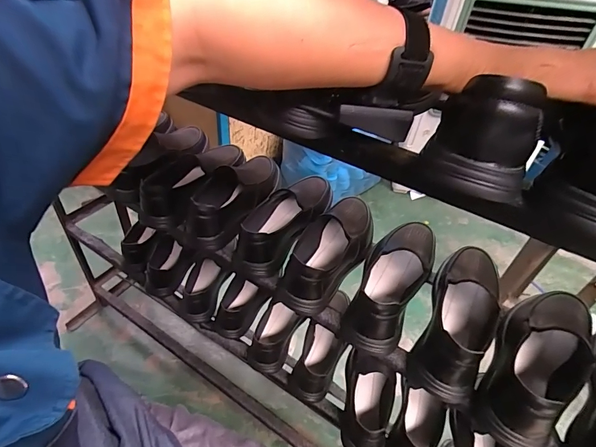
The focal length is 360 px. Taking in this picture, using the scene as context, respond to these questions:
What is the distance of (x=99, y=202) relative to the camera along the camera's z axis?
3.598 ft

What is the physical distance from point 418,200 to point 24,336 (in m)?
1.863

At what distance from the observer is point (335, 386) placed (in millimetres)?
1085

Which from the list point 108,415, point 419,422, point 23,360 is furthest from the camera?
point 419,422

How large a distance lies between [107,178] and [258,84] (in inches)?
5.45

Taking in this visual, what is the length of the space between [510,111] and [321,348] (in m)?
0.681

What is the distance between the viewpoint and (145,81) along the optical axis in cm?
21.3

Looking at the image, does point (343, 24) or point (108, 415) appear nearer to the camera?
point (343, 24)

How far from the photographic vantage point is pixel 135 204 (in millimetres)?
721

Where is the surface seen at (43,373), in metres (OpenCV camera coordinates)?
(-0.127, 0.074, 0.172)

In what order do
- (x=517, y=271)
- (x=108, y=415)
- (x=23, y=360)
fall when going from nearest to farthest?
1. (x=23, y=360)
2. (x=108, y=415)
3. (x=517, y=271)

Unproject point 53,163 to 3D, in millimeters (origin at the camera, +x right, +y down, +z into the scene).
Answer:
(-131, -32, 187)

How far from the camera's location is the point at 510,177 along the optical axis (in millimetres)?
283

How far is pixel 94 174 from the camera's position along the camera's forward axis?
250 mm

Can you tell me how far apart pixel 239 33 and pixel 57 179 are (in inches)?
5.96

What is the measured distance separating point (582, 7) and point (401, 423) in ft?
4.770

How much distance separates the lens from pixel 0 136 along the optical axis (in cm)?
16.3

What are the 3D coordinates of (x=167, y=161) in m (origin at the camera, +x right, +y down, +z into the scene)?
(-0.264, -0.126, 0.718)

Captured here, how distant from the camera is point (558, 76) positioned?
0.901 feet

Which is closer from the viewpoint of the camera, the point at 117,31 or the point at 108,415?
the point at 117,31

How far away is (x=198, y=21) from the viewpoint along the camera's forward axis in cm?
23.8

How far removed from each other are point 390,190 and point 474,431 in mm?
1393
